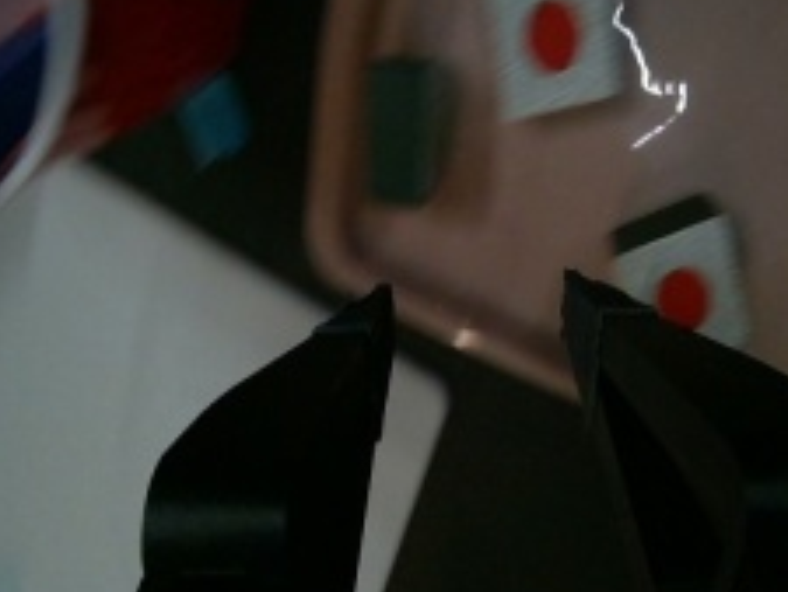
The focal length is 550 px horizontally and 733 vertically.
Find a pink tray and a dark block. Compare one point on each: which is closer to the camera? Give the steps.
Pink tray: pixel (744, 5), depth ≈ 20.2 cm
Dark block: pixel (415, 124), depth ≈ 22.9 cm
Comparison: 20.2 < 22.9
Closer to the camera: pink tray
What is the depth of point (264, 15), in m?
0.247
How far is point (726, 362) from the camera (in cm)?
9.2
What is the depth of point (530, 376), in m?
0.243
